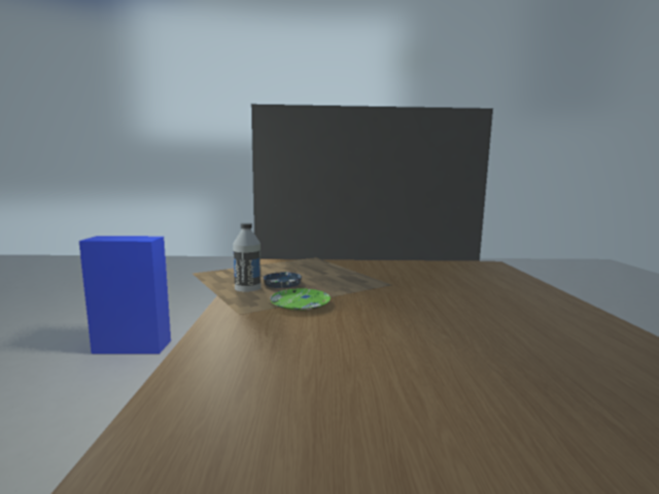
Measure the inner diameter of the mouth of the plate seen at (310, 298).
5.5 inches
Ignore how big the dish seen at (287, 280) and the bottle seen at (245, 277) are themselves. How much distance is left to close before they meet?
0.4 inches
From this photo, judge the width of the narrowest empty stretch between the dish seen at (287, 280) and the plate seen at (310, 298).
2.0 inches
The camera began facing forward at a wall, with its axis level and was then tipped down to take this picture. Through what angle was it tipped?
11 degrees
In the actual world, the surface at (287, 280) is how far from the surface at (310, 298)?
7.0 inches
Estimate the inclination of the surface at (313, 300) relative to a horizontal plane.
3 degrees
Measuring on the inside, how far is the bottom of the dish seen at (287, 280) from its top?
0.6 inches
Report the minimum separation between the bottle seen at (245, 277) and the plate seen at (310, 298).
3.2 inches
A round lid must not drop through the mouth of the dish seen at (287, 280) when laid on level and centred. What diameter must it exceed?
4.1 inches
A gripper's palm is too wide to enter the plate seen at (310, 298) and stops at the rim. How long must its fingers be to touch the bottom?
0.4 inches
